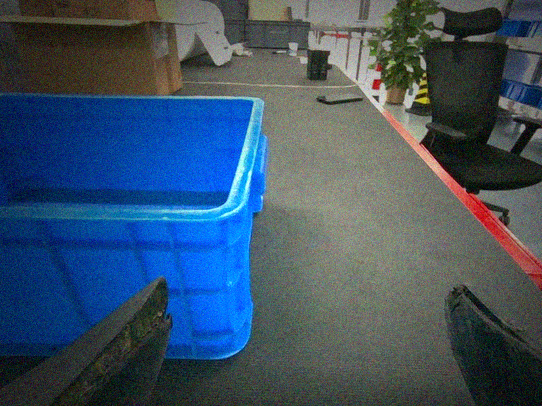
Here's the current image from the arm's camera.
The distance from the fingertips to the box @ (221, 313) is 8.4 inches.
